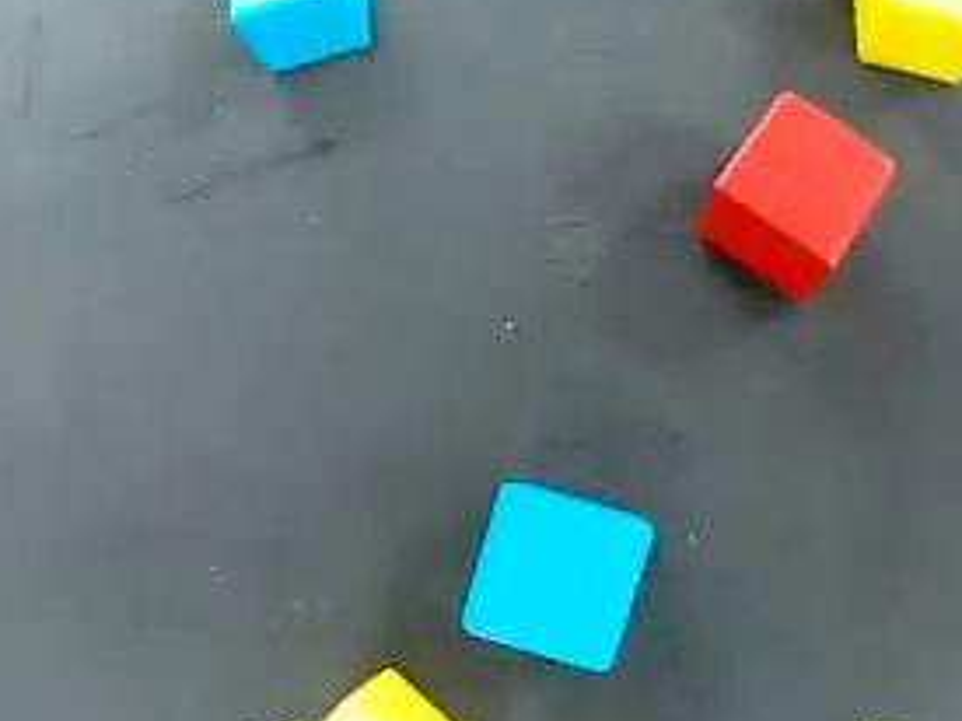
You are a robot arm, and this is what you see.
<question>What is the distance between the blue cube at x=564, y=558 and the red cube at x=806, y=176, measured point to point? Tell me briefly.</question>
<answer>roughly 9.2 centimetres</answer>
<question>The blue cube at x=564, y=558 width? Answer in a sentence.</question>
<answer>My estimate is 3.0 centimetres.</answer>
